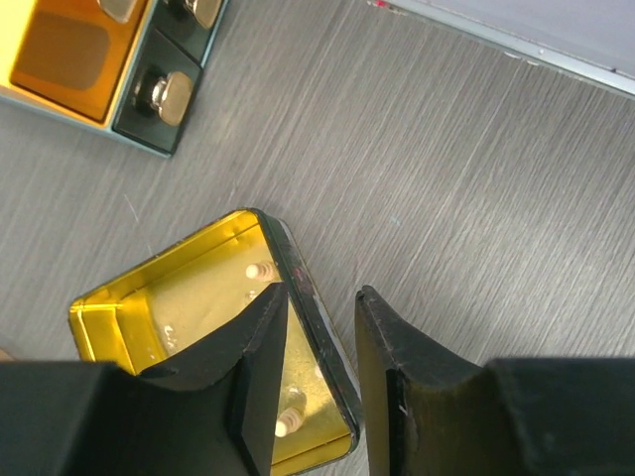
camera range to pixel (296, 64): 34.3 cm
further back: pixel (14, 321) or pixel (401, 306): pixel (14, 321)
farther one between pixel (369, 146) and pixel (124, 194): pixel (124, 194)
pixel (445, 22) distance from viewpoint: 31.9 cm
estimated depth of pixel (365, 229): 31.5 cm
